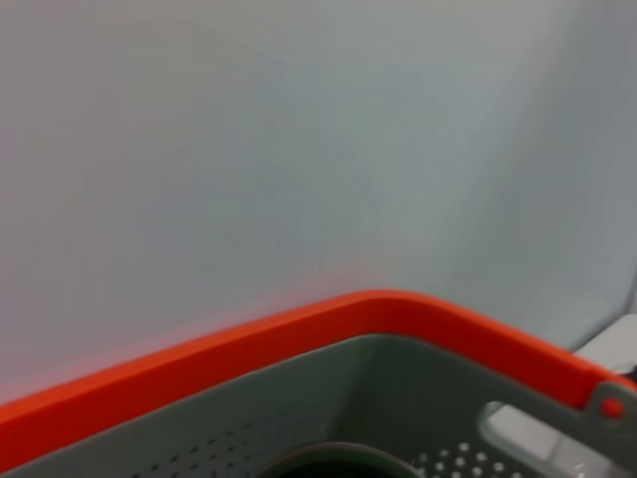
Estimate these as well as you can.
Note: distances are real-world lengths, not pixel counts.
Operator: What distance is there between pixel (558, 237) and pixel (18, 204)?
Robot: I get 17.9 inches.
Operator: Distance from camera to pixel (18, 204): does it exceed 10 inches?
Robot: nope
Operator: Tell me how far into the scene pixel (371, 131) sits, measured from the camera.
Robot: Maybe 12.4 inches.
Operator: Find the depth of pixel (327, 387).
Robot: It's 13.2 inches away.
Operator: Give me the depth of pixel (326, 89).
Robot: 11.1 inches, roughly.
